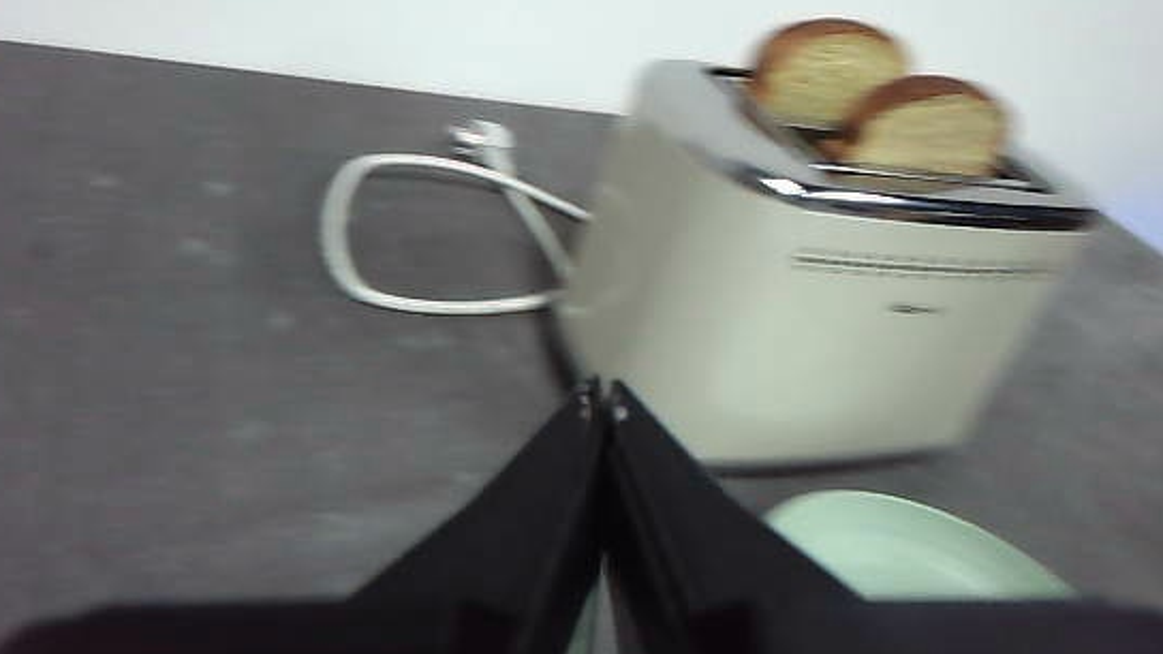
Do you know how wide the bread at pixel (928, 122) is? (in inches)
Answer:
1.9
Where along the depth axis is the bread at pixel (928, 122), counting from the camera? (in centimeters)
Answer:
45.7
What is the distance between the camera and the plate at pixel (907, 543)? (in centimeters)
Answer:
49.1
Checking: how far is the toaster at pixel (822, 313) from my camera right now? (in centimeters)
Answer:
45.4
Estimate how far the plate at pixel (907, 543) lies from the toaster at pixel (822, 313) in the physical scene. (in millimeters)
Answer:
135
